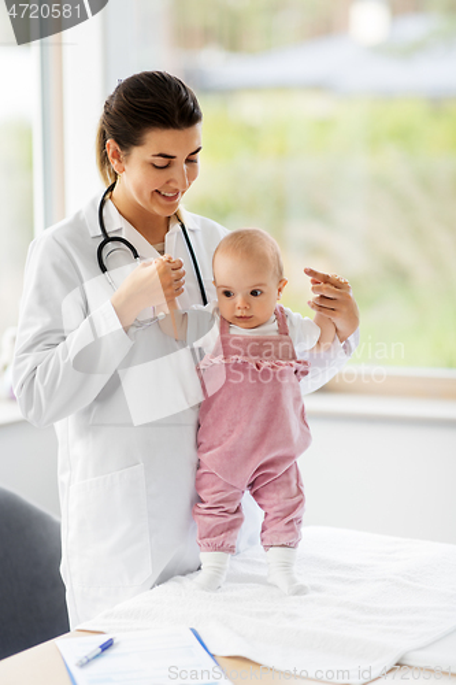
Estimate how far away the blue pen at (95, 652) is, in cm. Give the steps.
Edges: (76, 666), (114, 639)
Actual size parallel to the image plane ≈ 6.9 cm
Size in the image = √((114 - 76)² + (666 - 639)²) = 47 px
Focal length ≈ 1610 px
Distance = focal length · actual size / size in the image = 1610 · 6.9 / 47 = 236.4 cm
